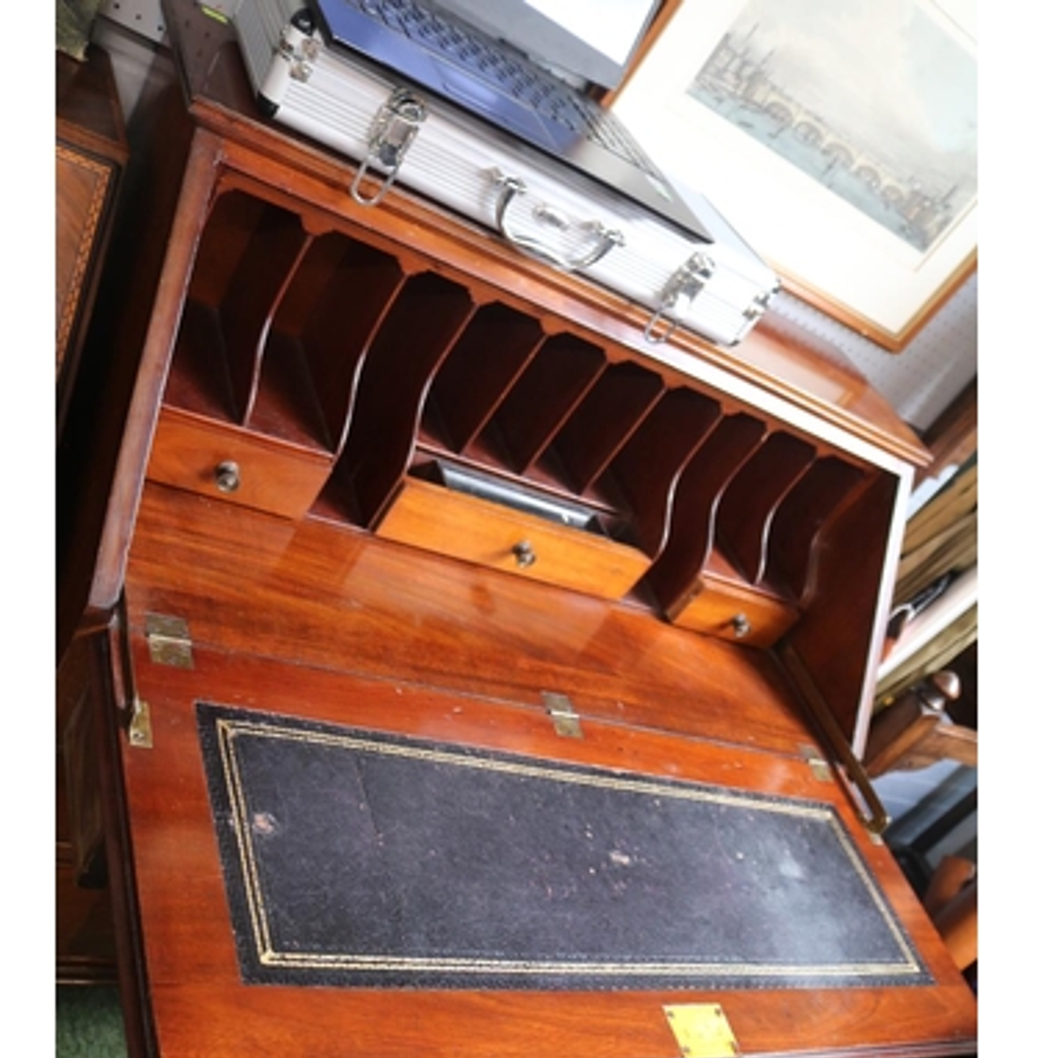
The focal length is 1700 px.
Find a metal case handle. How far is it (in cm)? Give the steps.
Position in the image: (555, 222)
Endpoints: (499, 200), (605, 253)
Size in the image = √((605 − 499)² + (253 − 200)²) = 119 px
Actual size ≈ 11.3 cm
Depth = focal length × actual size / size in the image = 1700 × 11.3 / 119 = 161.4 cm
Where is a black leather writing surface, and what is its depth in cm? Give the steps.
Position in the image: (524, 871)
Endpoints: (220, 832), (895, 920)
Size in the image = √((895 − 220)² + (920 − 832)²) = 681 px
Actual size ≈ 65.0 cm
Depth = focal length × actual size / size in the image = 1700 × 65.0 / 681 = 162.3 cm
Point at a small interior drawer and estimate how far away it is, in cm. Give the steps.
Position in the image: (510, 541)
Endpoints: (389, 505), (641, 577)
Size in the image = √((641 − 389)² + (577 − 505)²) = 262 px
Actual size ≈ 29.4 cm
Depth = focal length × actual size / size in the image = 1700 × 29.4 / 262 = 190.8 cm
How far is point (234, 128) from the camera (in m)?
1.48
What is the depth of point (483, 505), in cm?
185.3
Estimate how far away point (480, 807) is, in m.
1.65
